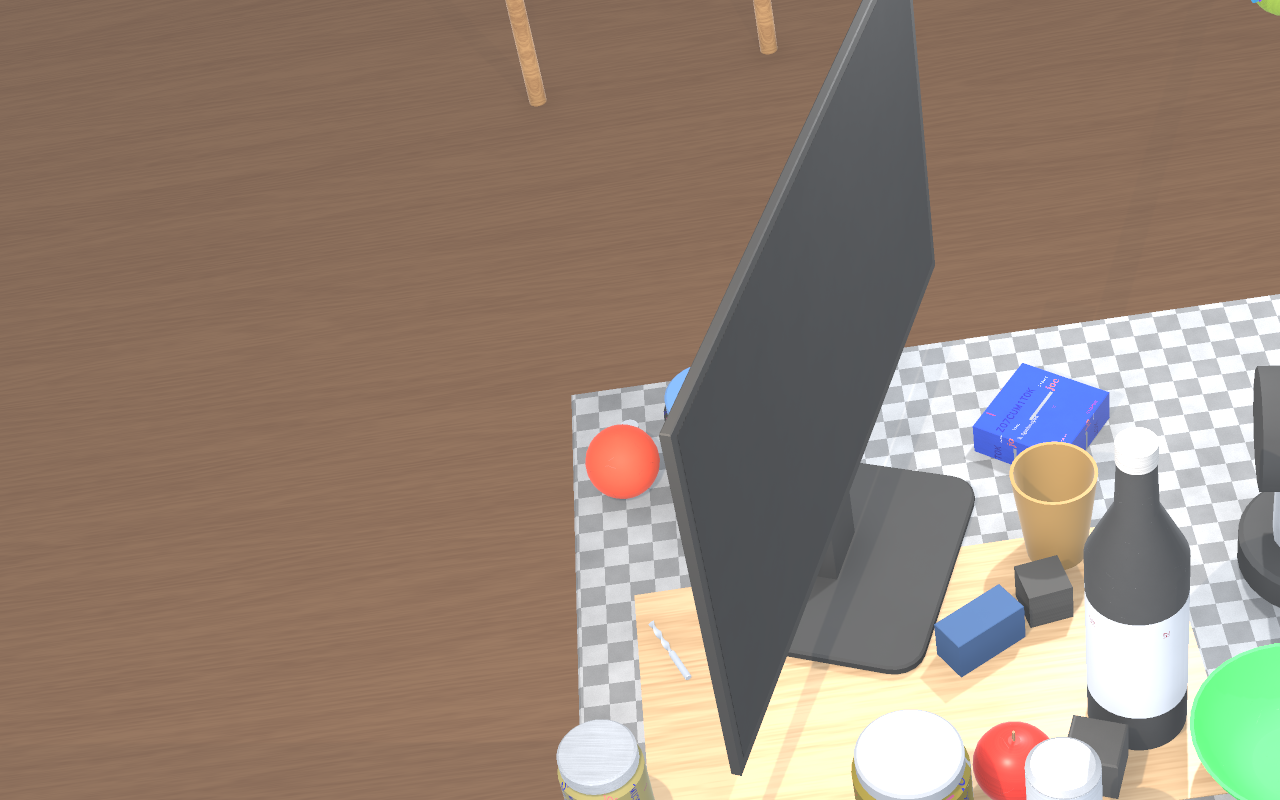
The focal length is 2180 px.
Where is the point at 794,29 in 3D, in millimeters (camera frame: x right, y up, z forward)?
(250, 600, 3537)

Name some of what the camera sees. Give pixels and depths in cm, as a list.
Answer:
- ball (622, 461): 192.0 cm
- monitor (818, 404): 168.2 cm

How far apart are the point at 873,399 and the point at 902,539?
12.5 cm

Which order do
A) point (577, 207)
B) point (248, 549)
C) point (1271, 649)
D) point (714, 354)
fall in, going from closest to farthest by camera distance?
point (714, 354) → point (1271, 649) → point (248, 549) → point (577, 207)

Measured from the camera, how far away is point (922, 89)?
3368 mm

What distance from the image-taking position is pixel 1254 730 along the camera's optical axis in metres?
1.675

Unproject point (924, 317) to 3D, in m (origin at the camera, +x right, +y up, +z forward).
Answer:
(0.390, 0.113, 2.998)

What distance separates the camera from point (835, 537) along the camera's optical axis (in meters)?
1.821

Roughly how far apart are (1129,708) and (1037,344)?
47.0 cm

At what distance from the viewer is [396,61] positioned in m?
3.651

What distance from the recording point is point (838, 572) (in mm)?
1845

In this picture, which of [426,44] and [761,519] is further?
[426,44]

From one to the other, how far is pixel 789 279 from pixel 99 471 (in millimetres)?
1712

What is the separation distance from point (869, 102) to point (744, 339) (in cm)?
31.2

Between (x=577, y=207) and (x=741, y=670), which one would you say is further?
(x=577, y=207)

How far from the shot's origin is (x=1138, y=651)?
1.603m

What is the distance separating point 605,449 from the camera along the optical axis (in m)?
1.925

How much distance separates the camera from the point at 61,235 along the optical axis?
3.448 m
